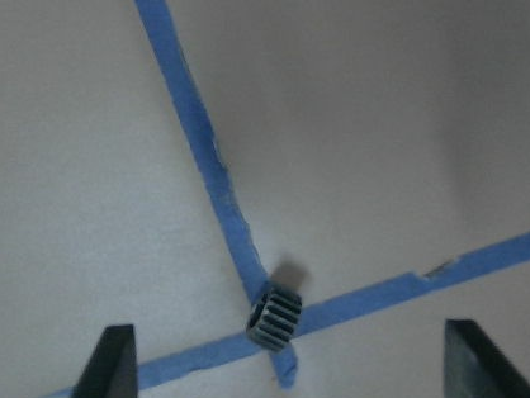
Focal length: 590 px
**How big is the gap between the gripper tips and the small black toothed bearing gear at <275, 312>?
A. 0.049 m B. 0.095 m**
A.

